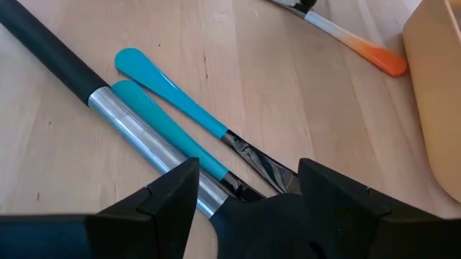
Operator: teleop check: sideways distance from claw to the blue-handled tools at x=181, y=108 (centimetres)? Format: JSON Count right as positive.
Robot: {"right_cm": -4.5}
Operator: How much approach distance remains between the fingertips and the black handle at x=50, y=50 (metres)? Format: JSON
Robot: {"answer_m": 0.066}
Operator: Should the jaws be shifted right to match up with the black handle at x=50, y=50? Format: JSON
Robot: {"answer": false}
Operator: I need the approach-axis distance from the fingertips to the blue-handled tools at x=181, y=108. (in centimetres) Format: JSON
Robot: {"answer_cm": 6.1}
